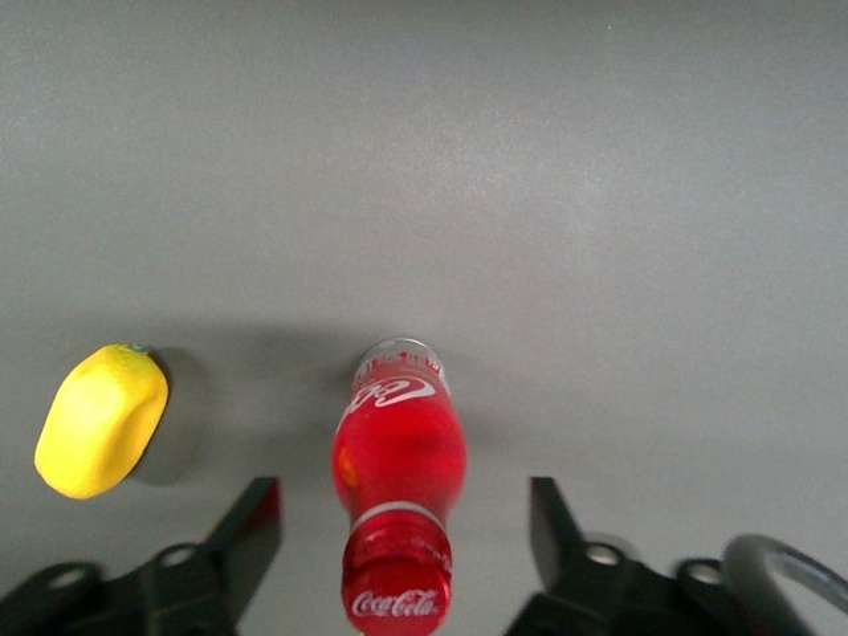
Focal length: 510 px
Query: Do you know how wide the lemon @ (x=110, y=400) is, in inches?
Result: 2.0 inches
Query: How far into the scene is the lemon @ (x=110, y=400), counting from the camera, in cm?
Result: 24.2 centimetres
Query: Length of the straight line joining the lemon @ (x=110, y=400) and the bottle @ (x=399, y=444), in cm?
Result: 16.4 centimetres
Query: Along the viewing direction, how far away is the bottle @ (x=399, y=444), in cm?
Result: 16.1 centimetres
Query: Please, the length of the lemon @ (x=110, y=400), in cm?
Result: 7.7 centimetres
